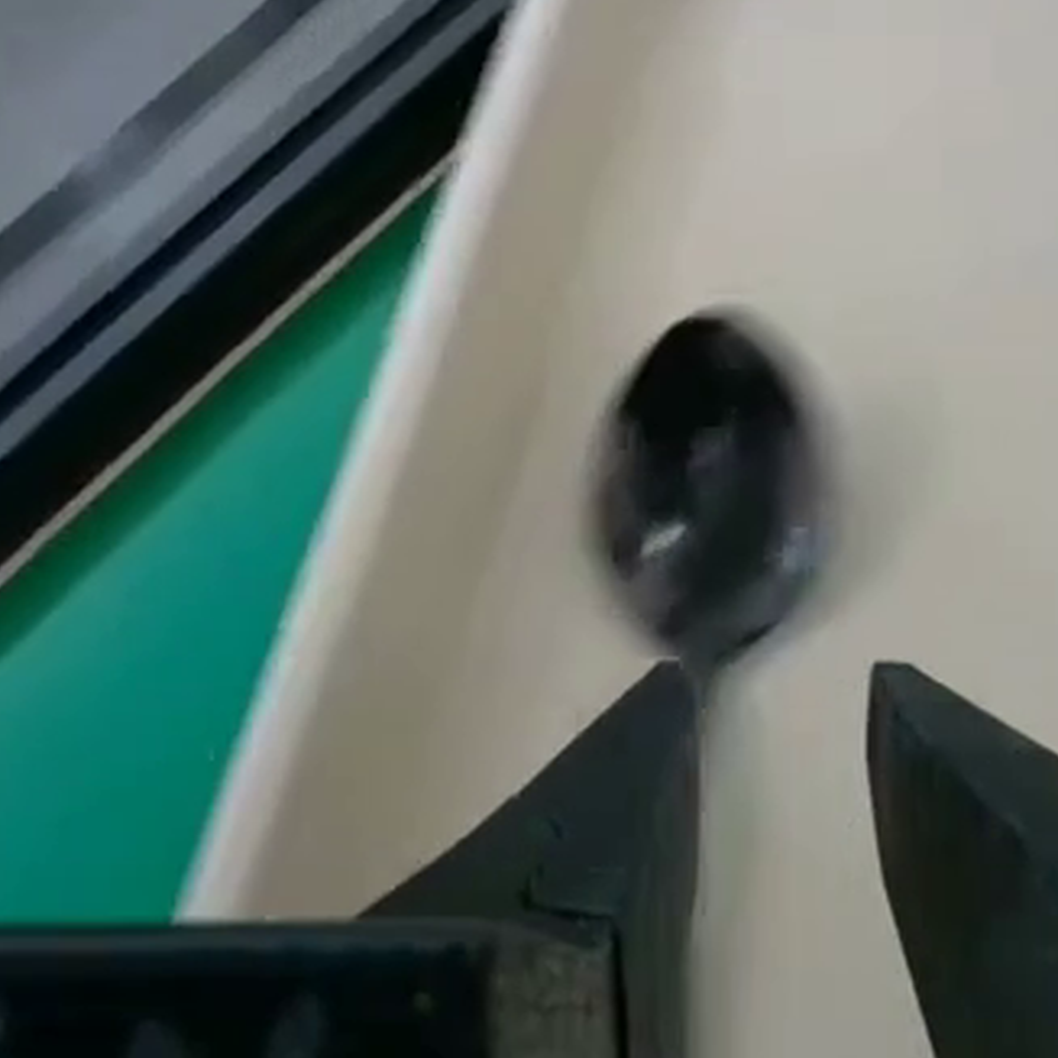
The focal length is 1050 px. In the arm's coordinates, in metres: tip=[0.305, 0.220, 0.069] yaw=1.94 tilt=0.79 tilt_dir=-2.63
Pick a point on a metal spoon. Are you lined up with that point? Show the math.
Metal spoon: at (706, 535)
Spot straight below the gripper: (808, 809)
Gap right in the image ≈ -0.014 m
Gap up in the image ≈ 0.042 m
Image right, in the arm's axes = (cos(yaw), sin(yaw)) = (cos(1.94), sin(1.94)) = (-0.361, 0.933)
Image up, in the arm's axes = (-sin(yaw), cos(yaw)) = (-0.933, -0.361)
Move = gap right · image right + gap up · image up = -0.014 · (-0.361, 0.933) + 0.042 · (-0.933, -0.361) = (-0.034, -0.028) m
New position = tip + move = (0.305, 0.220) + (-0.034, -0.028) = (0.271, 0.192) m
Distance to move = √((-0.034)² + (-0.028)²) = 0.044 m
Lined up (within 0.02 m)? 0.044 ≥ 0.02, so no
